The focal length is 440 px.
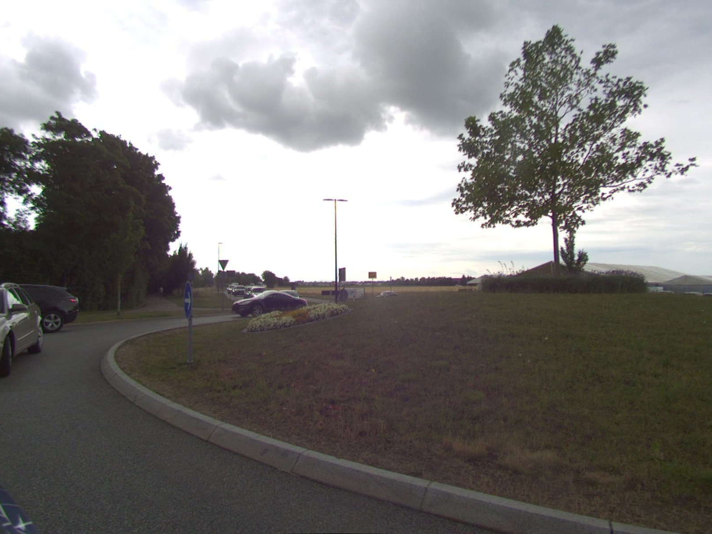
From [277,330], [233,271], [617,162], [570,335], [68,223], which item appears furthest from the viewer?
[233,271]

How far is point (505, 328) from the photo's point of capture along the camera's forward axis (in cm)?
675

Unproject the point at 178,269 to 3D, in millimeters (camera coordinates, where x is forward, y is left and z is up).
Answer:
(60748, 24704, -424)

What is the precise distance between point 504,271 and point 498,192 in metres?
2.23

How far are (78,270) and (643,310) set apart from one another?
3090 cm

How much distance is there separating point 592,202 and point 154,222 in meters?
35.3

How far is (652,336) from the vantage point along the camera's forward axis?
6109mm

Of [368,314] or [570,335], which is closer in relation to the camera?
[570,335]

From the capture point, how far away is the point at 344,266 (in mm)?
32899

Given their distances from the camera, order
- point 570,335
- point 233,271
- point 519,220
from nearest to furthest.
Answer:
point 570,335 < point 519,220 < point 233,271

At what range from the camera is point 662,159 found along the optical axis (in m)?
12.7

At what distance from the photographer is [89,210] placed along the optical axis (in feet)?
93.3

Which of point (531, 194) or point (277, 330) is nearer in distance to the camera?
point (277, 330)

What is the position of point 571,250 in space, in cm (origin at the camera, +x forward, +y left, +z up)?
(3216, -1529, 113)

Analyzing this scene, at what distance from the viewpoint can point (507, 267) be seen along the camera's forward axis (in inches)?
552

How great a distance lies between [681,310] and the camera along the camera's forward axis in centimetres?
791

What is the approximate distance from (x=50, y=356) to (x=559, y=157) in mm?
13054

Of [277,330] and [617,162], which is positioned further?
[617,162]

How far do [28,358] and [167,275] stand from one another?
6801 cm

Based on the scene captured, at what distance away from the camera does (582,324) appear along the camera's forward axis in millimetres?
6837

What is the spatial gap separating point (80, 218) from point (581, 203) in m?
27.0

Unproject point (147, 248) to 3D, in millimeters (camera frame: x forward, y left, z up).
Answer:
(40251, 19189, 1649)

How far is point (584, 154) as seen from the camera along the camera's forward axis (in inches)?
496
